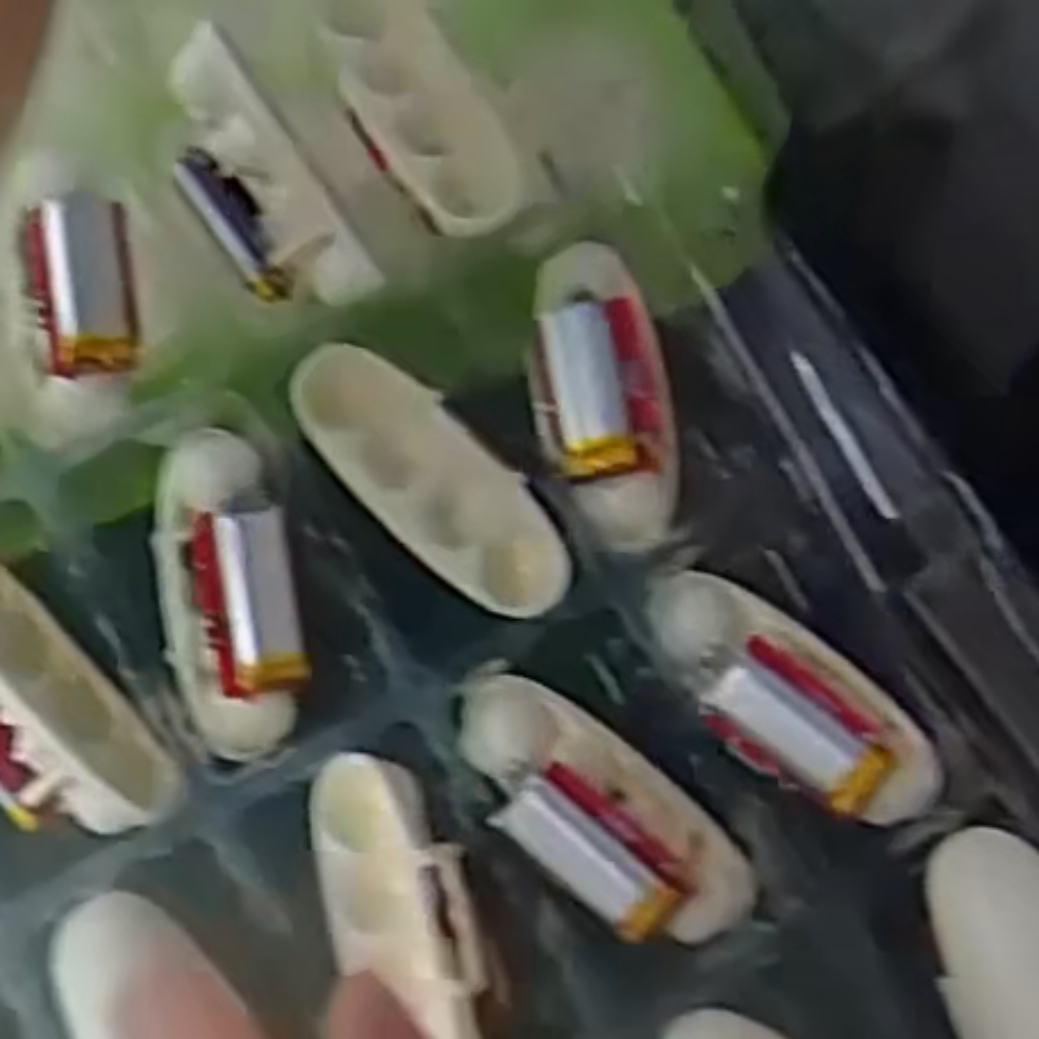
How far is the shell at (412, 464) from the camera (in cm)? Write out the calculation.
Edges: (303, 358), (560, 604)
Physical size ≈ 7.0 cm
Size in the image = √((560 − 303)² + (604 − 358)²) = 356 px
Focal length ≈ 1470 px
Distance from the camera = focal length × physical size / size in the image = 1470 × 7.0 / 356 = 28.9 cm
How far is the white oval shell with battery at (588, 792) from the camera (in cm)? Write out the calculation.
Edges: (462, 691), (734, 927)
Physical size ≈ 6.7 cm
Size in the image = √((734 − 462)² + (927 − 691)²) = 360 px
Distance from the camera = focal length × physical size / size in the image = 1470 × 6.7 / 360 = 27.4 cm
